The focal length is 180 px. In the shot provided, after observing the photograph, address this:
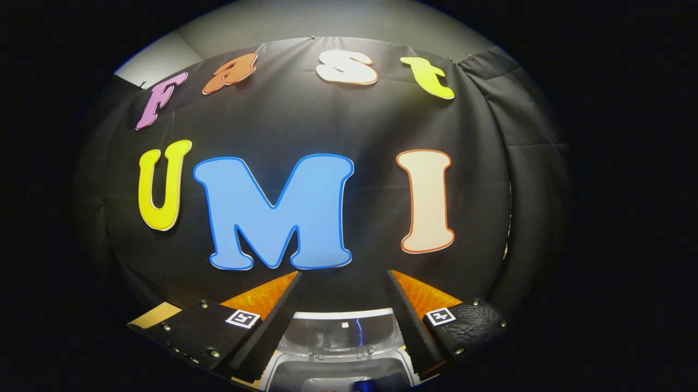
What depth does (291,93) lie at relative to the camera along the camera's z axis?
0.356 meters

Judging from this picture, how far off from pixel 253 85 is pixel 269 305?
55.6 centimetres

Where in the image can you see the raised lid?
(341, 329)

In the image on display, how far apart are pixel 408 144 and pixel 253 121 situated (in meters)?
0.390

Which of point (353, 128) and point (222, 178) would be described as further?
point (353, 128)

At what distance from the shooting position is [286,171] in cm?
34.8

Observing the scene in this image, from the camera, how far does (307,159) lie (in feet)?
1.165

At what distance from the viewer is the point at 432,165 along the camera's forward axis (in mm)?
400

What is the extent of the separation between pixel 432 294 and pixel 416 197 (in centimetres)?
32.8

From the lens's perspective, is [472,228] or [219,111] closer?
[219,111]

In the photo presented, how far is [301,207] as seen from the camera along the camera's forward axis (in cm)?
35.0

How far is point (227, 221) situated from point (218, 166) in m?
0.142

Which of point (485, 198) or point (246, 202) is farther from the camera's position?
point (485, 198)

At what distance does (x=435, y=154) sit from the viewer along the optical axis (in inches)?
15.86

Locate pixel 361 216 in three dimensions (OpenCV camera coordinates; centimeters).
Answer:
(3.6, 3.9, 37.2)

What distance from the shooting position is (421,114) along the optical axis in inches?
16.00

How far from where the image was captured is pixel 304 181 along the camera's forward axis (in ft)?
1.156

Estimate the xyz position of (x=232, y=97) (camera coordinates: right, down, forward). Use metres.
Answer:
(-0.318, -0.331, 0.324)
